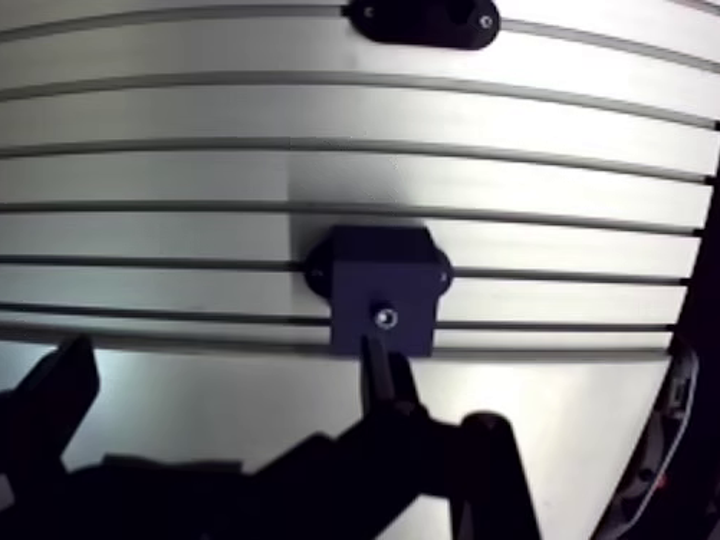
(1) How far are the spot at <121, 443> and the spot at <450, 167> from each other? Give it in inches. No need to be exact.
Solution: around 16 inches
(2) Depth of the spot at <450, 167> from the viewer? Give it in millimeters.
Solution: around 411 millimeters
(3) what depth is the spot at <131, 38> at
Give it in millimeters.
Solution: around 357 millimeters
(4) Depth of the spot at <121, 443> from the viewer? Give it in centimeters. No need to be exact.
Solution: around 51 centimeters
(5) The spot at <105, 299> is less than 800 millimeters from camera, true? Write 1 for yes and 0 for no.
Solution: 1
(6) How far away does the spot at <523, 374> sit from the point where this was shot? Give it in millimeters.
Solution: around 484 millimeters
